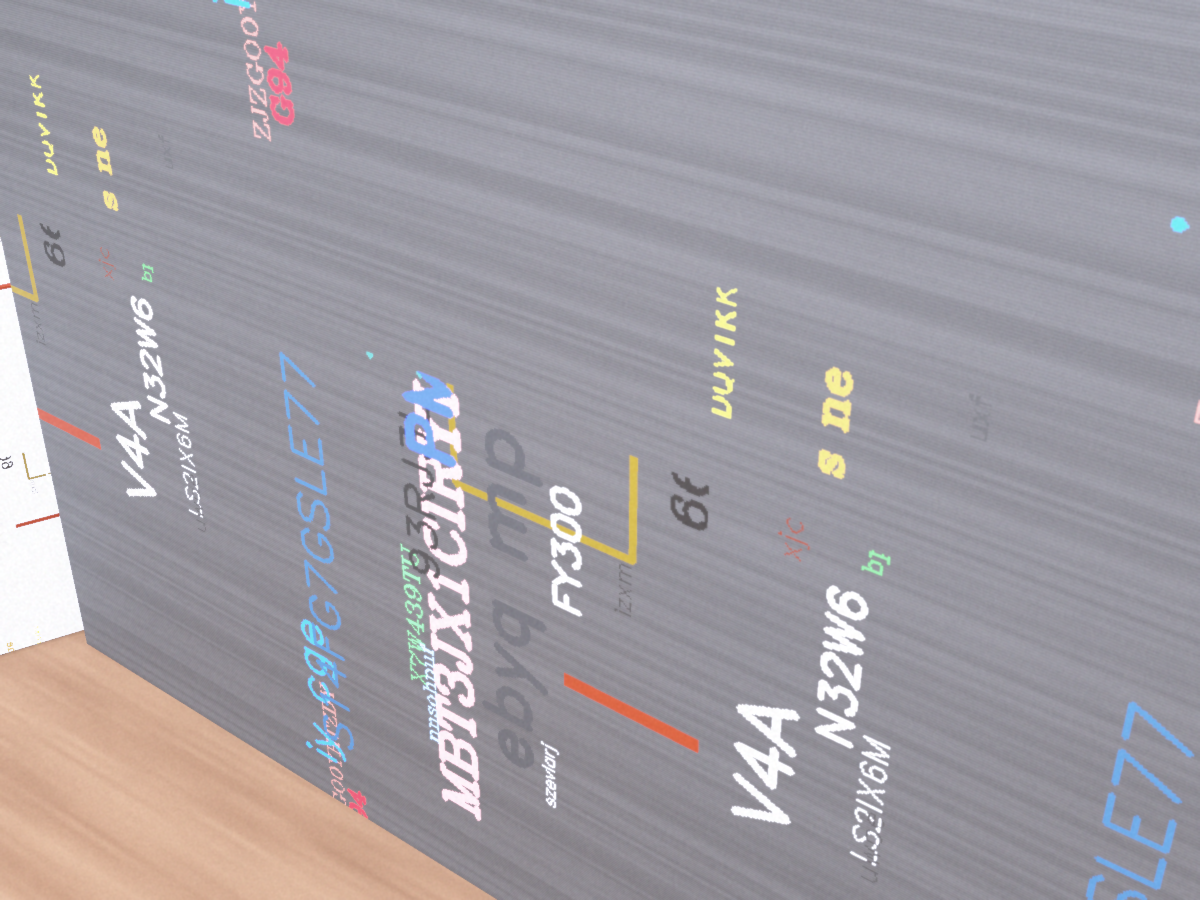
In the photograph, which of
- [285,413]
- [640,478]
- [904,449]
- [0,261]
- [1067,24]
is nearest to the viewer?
[1067,24]

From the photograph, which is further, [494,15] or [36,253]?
[36,253]

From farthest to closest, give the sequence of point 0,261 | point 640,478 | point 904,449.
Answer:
1. point 0,261
2. point 640,478
3. point 904,449

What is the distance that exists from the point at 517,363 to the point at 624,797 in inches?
3.01

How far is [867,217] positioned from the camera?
0.585 ft

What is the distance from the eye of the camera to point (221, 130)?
9.76 inches

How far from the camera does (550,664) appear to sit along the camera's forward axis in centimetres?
25.0

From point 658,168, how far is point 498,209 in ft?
0.099

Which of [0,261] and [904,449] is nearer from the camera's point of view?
[904,449]

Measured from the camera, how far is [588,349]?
0.707 feet

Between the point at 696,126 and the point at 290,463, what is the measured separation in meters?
0.117

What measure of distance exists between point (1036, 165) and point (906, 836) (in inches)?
3.92

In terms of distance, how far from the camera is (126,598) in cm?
33.6

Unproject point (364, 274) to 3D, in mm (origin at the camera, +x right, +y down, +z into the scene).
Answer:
(-37, -27, 240)

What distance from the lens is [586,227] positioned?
0.677ft

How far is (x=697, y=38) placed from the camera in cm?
18.3

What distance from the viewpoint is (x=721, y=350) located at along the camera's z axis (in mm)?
200

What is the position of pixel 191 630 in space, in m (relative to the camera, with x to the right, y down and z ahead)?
(-0.086, 0.038, 0.323)

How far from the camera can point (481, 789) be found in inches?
10.95

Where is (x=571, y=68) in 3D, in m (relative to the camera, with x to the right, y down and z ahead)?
(-0.004, -0.049, 0.197)

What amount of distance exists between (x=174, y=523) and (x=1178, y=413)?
0.208 meters

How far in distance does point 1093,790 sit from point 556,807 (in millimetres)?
103
